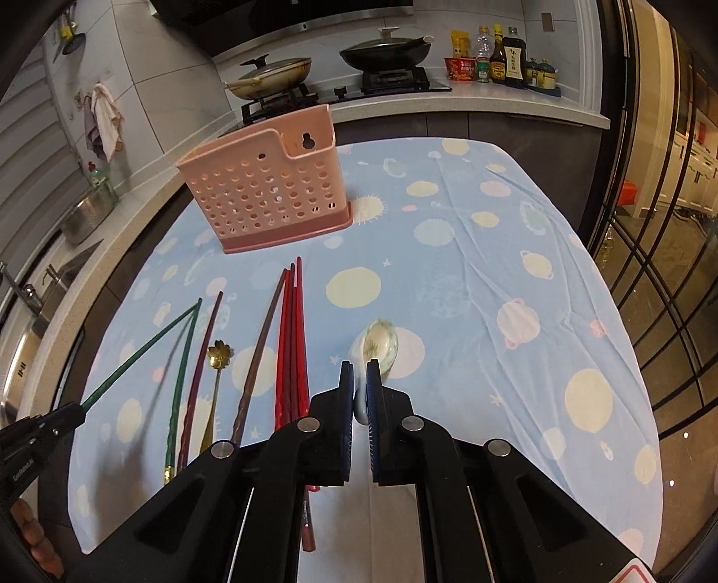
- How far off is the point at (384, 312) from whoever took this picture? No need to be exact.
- 0.24 metres
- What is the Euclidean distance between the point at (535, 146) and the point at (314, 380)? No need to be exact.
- 0.88 metres
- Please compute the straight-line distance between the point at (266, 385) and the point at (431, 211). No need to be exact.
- 0.27 metres
